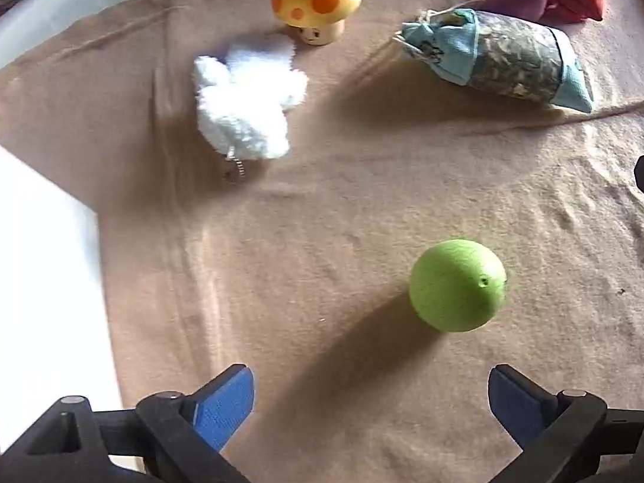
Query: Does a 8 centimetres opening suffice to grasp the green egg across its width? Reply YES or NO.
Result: YES.
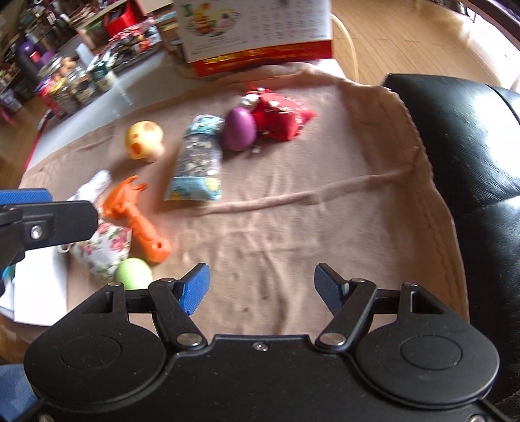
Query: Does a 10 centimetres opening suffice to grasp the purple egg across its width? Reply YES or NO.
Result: YES.
